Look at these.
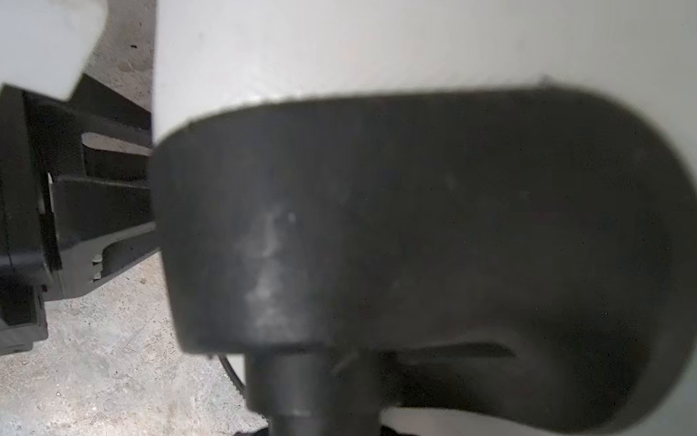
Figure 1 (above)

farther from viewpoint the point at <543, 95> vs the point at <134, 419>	The point at <134, 419>
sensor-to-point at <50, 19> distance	8.9 cm
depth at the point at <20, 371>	25.4 cm
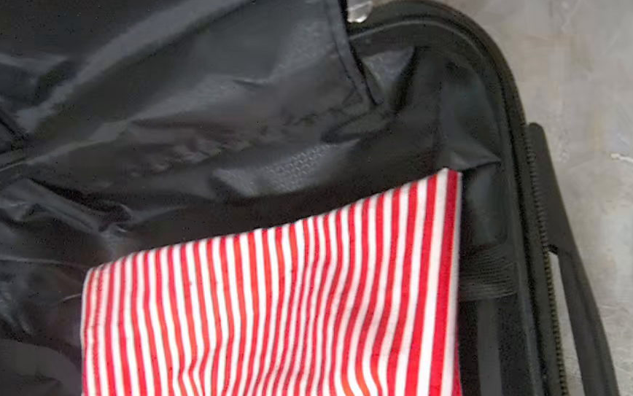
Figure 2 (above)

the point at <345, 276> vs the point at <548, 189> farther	The point at <345, 276>
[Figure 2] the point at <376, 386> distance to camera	20.6 cm
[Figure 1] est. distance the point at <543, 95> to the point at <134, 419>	28.4 cm
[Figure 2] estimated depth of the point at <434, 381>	19.1 cm
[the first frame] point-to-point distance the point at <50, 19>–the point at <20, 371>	25.3 cm
